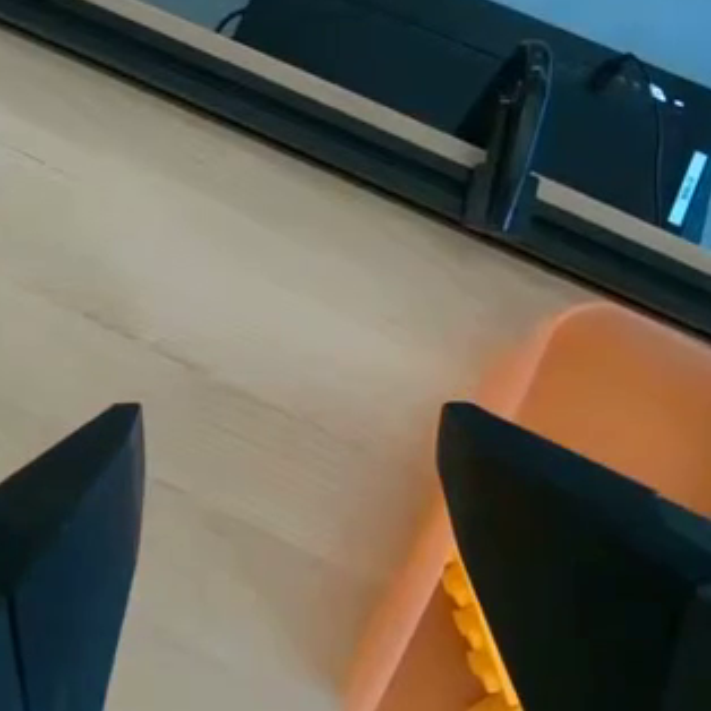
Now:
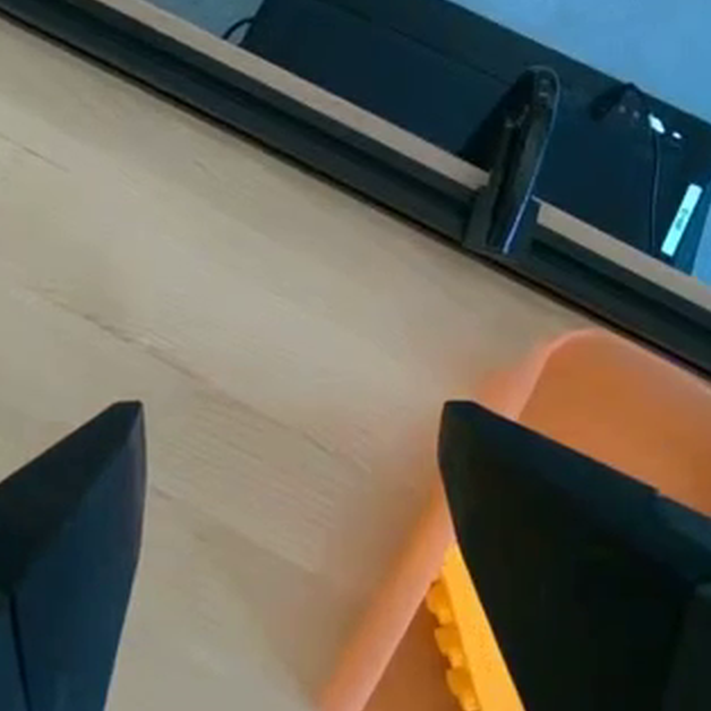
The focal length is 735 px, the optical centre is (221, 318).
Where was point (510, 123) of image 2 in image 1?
[505, 99]
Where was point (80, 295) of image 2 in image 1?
[81, 294]
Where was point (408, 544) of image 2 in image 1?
[421, 527]
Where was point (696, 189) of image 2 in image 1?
[701, 156]
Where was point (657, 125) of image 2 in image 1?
[658, 94]
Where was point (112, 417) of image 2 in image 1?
on the gripper
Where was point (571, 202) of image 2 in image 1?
[572, 175]
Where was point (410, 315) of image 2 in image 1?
[413, 298]
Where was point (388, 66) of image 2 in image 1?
[382, 50]
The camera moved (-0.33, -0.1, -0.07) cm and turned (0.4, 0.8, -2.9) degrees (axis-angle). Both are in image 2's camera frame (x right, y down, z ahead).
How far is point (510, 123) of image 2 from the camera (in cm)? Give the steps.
Same point in image 1: (505, 99)
Lens distortion: small
With the camera's turn undone = (505, 99) rotated by (-0.4, -0.8, 2.9) degrees = (503, 120)
Shift in x = 503 − 510 = -7 px, too small to triangulate
Estimated depth ≈ 29.9 cm
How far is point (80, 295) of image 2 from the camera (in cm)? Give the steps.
Same point in image 1: (81, 294)
Lens distortion: small
With the camera's turn undone = (81, 294) rotated by (-0.4, -0.8, 2.9) degrees = (72, 292)
Shift in x = 72 − 80 = -8 px, too small to triangulate
Estimated depth ≈ 31.5 cm
